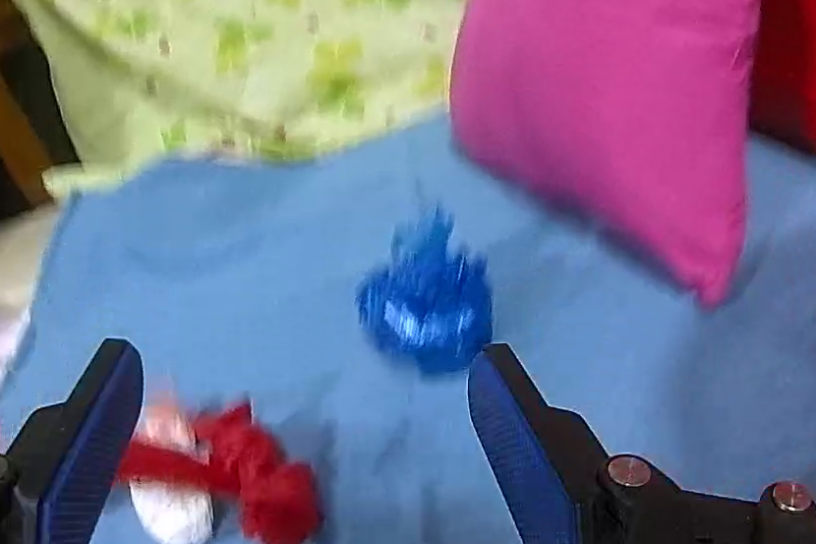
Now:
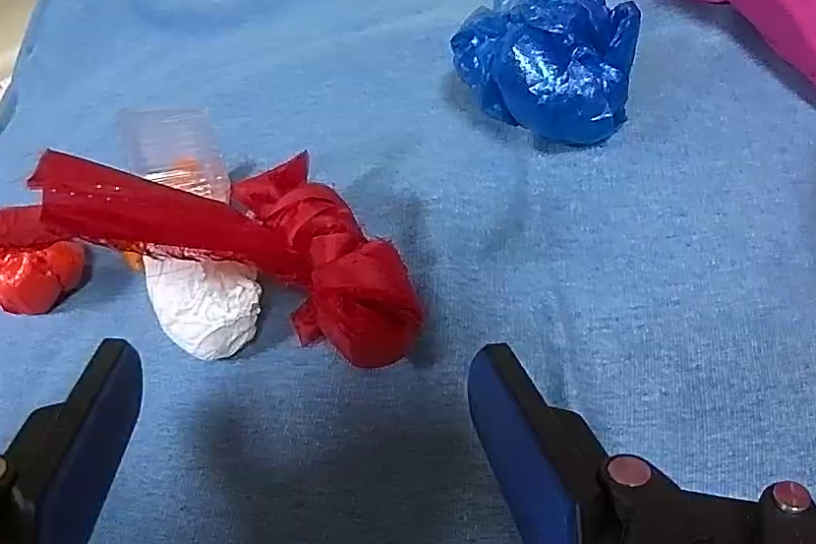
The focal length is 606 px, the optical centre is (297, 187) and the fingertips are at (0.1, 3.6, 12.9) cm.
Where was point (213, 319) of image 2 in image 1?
[180, 520]
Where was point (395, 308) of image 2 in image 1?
[305, 512]
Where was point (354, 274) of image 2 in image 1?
[273, 490]
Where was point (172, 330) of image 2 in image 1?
[151, 528]
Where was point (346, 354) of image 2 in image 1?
out of view
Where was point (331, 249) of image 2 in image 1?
[253, 473]
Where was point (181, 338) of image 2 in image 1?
[158, 535]
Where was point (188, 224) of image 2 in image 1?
[151, 459]
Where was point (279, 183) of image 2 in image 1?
[226, 423]
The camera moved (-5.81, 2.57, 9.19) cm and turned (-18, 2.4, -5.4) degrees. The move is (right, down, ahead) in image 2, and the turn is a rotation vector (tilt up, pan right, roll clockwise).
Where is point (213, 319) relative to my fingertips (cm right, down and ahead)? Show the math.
Same point in image 1: (180, 520)
Lens distortion: too large to triangulate
Estimated depth ≈ 23.8 cm
Right of the camera ≈ -3.4 cm
Down from the camera ≈ 5.3 cm
From the fingertips = (right, down, depth) − fingertips = (-3.4, 5.3, 23.8) − (0.1, 3.6, 12.9) = (-3.5, 1.7, 10.9) cm
Between the fingers? no
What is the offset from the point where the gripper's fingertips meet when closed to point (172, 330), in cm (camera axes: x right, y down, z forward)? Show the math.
Same point in image 1: (151, 528)
Lens distortion: too large to triangulate
Estimated depth ≈ 24.7 cm
Right of the camera ≈ -5.3 cm
Down from the camera ≈ 6.0 cm
From the fingertips = (right, down, depth) − fingertips = (-5.3, 6.0, 24.7) − (0.1, 3.6, 12.9) = (-5.4, 2.4, 11.8) cm
Between the fingers? no
